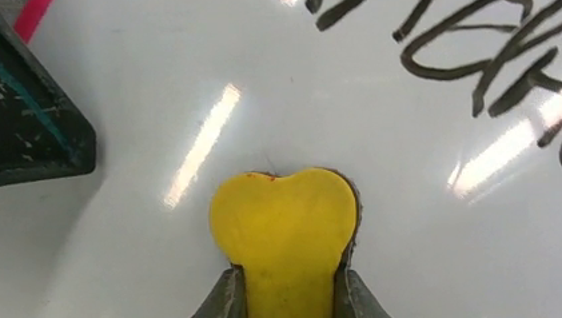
Q1. Camera distance of the spot at (118, 40) (centimetres)? A rough figure will do.
A1. 16 centimetres

Q2. Please report the distance between the lens and the spot at (164, 23). Use centimetres. A rough figure will do.
A2. 15 centimetres

Q3. Where along the depth axis is the spot at (188, 108), counting from the camera (centimetres)? A rough figure will do.
A3. 16 centimetres

Q4. the depth at the spot at (147, 167) (centimetres)? A rough figure will do.
A4. 16 centimetres

